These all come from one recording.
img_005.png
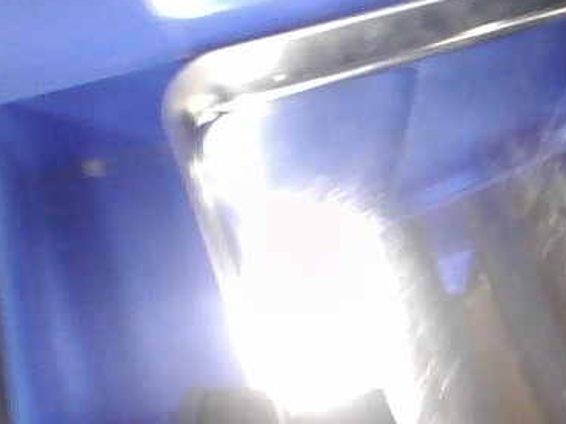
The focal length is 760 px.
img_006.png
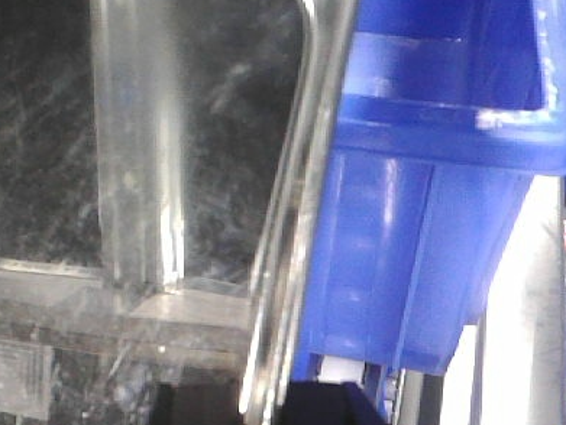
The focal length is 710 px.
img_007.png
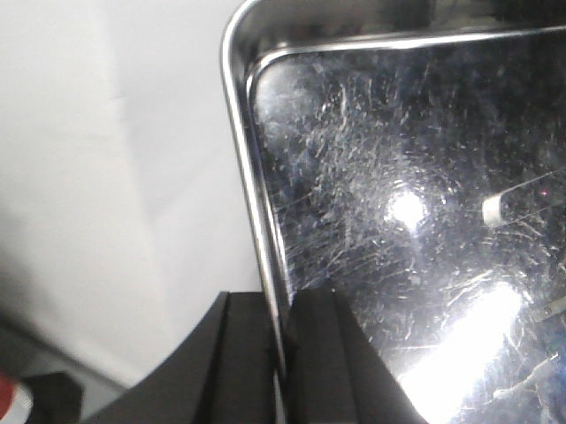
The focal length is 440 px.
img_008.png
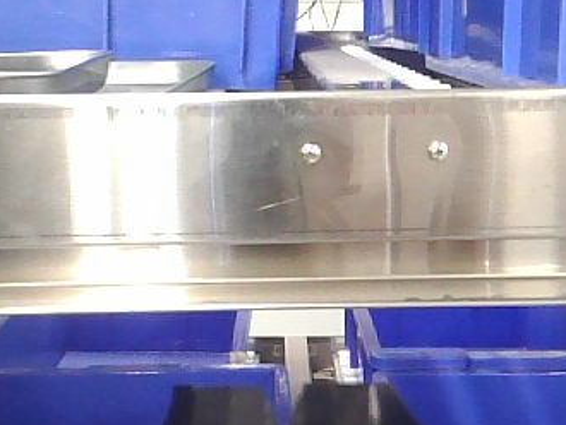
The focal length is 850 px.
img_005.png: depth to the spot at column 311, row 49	0.316 m.
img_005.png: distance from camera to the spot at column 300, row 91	0.328 m.
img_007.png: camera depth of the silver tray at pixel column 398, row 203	0.147 m.
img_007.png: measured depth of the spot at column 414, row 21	0.172 m.
